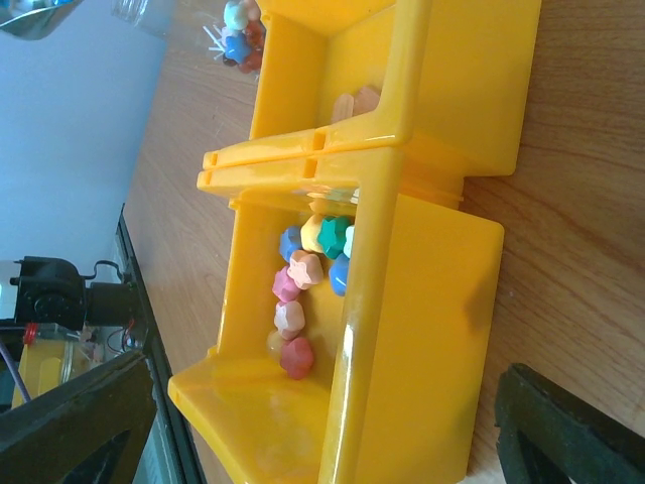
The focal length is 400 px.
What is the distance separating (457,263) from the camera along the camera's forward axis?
5.30 inches

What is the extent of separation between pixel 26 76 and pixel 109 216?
27.6 cm

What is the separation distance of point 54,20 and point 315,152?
1.001 ft

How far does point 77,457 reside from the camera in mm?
69

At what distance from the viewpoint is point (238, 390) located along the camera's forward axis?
0.202 meters

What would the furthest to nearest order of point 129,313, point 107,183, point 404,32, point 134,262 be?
point 107,183 > point 134,262 > point 129,313 > point 404,32

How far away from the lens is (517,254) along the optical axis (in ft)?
0.492

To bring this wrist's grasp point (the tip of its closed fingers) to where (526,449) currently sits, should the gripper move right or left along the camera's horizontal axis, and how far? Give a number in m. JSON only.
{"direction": "right", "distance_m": 0.041}

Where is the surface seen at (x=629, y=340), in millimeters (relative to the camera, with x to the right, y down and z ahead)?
(93, 30, 119)

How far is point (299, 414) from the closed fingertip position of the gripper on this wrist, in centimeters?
9.8

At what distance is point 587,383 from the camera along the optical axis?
0.126 m

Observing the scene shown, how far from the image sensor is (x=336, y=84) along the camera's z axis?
25.4cm

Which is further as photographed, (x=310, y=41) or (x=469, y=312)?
(x=310, y=41)

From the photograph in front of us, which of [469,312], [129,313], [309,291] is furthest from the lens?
[129,313]

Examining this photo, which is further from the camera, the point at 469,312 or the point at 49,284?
the point at 49,284

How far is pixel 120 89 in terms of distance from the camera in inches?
27.90

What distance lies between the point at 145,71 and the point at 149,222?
308 millimetres

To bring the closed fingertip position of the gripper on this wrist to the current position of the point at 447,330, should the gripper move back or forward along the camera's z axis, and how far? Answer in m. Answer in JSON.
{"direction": "forward", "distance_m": 0.040}

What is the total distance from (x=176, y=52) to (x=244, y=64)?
35.0cm

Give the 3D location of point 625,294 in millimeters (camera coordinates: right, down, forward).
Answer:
(94, 17, 121)

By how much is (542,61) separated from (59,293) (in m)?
0.553

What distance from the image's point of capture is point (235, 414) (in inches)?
6.89

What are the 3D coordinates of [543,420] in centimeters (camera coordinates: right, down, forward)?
(4.2, 3.4, 7.4)

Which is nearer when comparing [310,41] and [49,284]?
[310,41]

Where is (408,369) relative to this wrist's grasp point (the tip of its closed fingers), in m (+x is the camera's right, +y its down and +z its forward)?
(0.026, 0.006, 0.028)

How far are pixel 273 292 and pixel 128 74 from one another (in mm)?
642

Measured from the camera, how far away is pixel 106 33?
2.179 feet
